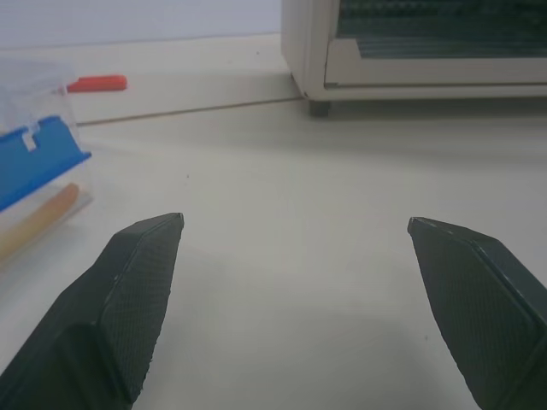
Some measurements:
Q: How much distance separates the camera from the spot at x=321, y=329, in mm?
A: 108 mm
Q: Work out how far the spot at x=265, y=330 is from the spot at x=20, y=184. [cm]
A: 10.4 cm
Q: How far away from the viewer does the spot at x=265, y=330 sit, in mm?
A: 108 mm
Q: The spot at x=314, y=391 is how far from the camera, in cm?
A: 9.3 cm
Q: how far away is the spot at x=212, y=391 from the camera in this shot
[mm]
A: 91 mm
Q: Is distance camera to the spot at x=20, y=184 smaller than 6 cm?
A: no
